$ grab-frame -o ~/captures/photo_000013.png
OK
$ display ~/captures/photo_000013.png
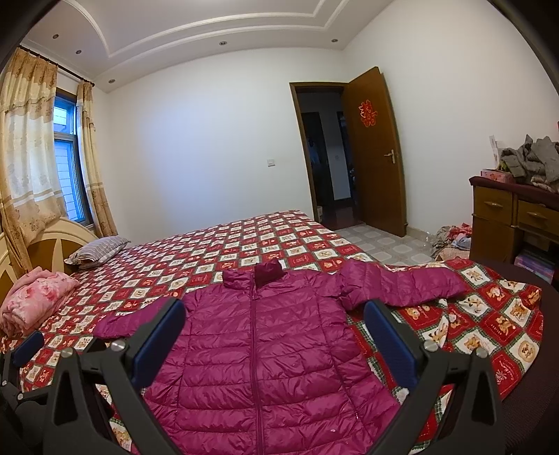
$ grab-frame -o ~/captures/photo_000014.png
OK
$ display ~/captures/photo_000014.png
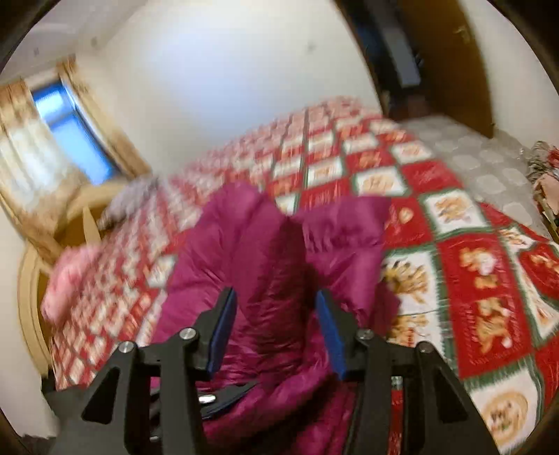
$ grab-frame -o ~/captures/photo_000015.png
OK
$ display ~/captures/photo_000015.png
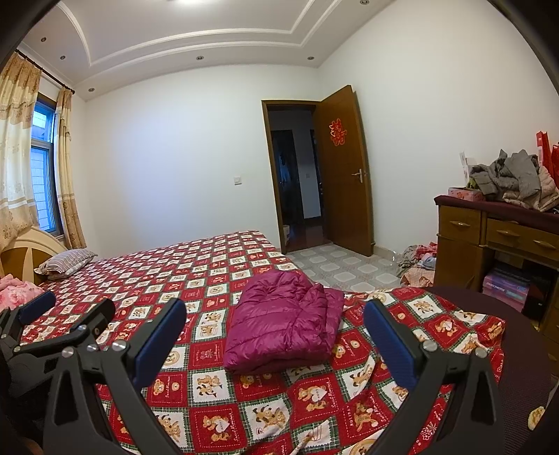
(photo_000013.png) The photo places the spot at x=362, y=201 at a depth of 295 centimetres.
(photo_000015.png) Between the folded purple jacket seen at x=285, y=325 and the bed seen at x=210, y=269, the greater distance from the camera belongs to the bed.
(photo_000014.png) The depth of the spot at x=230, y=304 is 10 centimetres.
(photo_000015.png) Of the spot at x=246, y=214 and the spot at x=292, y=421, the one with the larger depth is the spot at x=246, y=214.
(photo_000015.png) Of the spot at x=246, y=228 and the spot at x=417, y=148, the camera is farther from the spot at x=246, y=228.
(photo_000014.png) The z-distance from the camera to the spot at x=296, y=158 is 55 centimetres.
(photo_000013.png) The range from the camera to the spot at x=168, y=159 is 222 centimetres.
